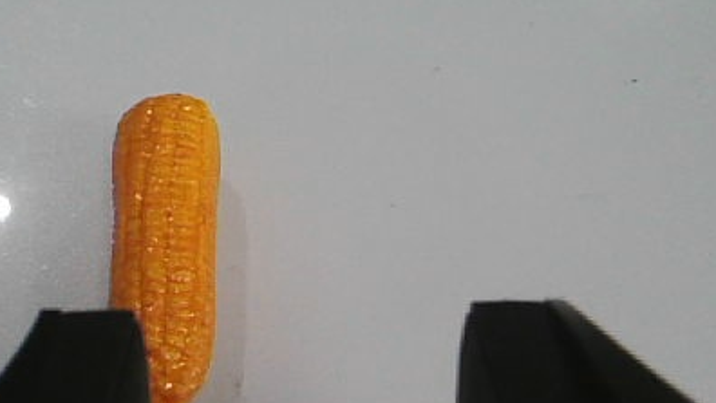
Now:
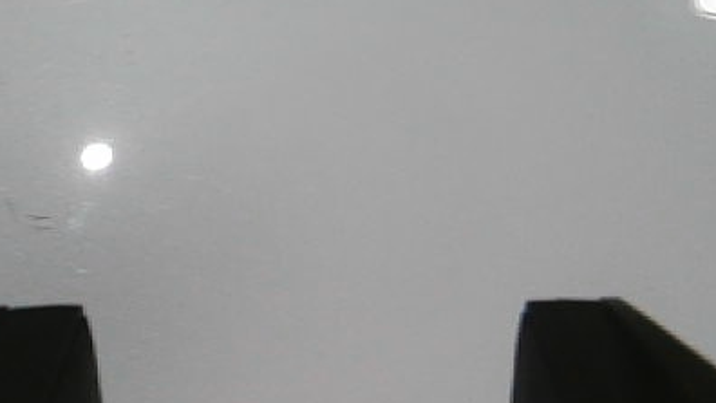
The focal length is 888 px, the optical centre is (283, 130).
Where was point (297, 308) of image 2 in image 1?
[79, 5]
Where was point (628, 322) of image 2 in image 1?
on the gripper
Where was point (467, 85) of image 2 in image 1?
out of view
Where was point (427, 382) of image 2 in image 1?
[244, 55]
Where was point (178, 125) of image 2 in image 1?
out of view
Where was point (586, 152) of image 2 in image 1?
out of view
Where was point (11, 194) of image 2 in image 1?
out of view
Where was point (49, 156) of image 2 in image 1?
out of view
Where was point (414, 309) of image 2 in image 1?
out of view
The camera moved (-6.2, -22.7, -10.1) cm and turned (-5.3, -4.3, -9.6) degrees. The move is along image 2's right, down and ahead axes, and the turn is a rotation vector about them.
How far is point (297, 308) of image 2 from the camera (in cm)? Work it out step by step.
Match in image 1: (79, 5)
Lens distortion: small
Corrected for the turn = (79, 5) rotated by (5.3, 4.3, 9.6) degrees = (175, -105)
Disparity in y = -105 - 308 = -413 px
Pixels from centre = -105 - 130 = -235 px
Depth = (focal length * move down - pixels from centre * move ahead) / disparity = (888 * (-22.7) - (-235) * (-10.1)) / (-413) = (-20157.6 - 2373.5) / (-413) = -22531.1 / (-413) = 54.6 cm
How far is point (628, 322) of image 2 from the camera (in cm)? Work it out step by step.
Match in image 1: it moves with the camera, so can't triangulate
Estimated depth: about 10.5 cm
